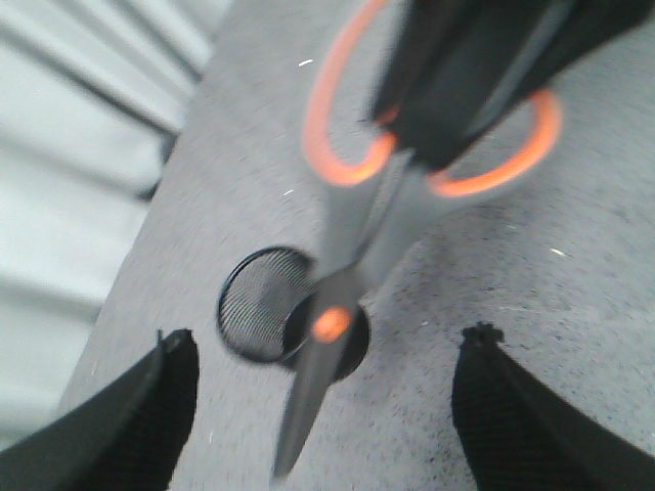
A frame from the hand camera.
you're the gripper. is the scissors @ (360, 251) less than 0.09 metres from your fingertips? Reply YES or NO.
YES

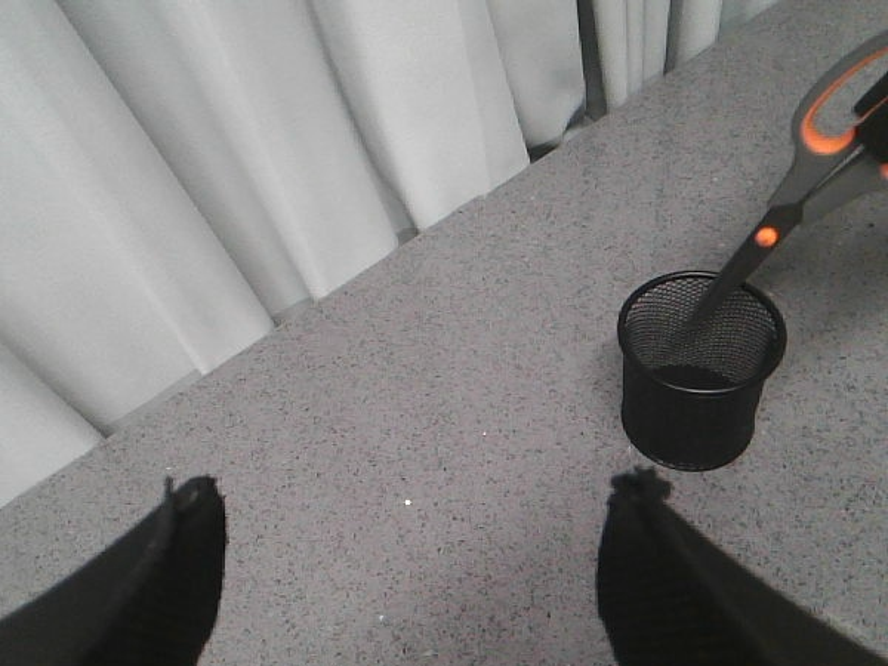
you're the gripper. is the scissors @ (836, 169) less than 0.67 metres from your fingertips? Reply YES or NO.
YES

